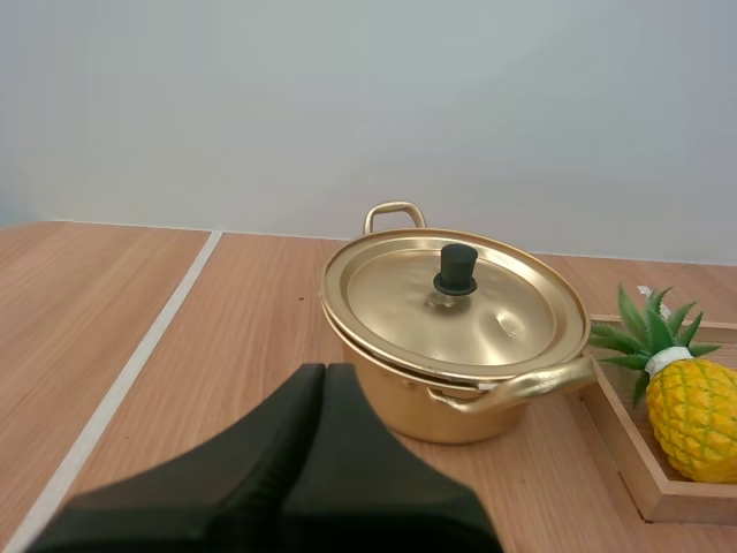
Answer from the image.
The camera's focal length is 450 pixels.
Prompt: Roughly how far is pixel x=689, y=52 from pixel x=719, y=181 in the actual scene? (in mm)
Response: About 145 mm.

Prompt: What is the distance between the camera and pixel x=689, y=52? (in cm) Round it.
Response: About 40 cm.

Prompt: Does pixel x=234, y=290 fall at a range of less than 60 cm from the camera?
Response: Yes.

